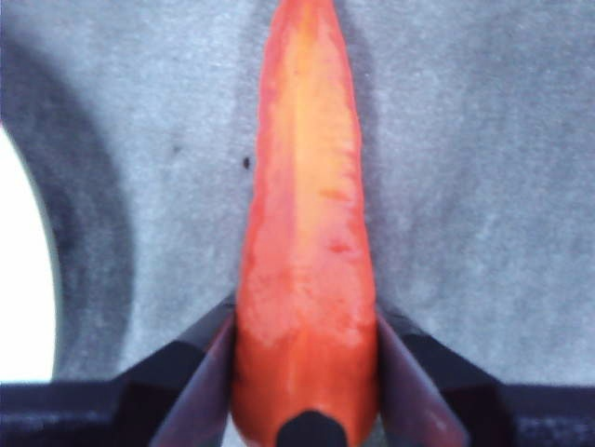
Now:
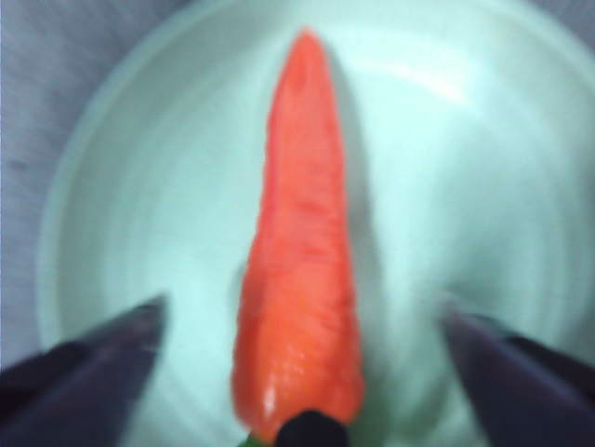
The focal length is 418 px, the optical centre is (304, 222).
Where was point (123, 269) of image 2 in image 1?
out of view
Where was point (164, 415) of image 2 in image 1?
out of view
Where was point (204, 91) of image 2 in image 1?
out of view
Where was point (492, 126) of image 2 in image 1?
out of view
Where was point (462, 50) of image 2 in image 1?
out of view
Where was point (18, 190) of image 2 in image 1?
out of view
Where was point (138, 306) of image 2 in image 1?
on the gripper
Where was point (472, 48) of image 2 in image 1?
out of view
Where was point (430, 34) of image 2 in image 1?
out of view
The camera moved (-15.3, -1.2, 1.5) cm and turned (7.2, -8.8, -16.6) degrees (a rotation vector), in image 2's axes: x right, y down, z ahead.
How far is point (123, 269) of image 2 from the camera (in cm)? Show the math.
Match in image 1: out of view, so can't triangulate
Depth: about 17.5 cm
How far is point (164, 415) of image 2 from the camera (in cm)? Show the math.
Match in image 1: out of view, so can't triangulate
Depth: about 16.3 cm
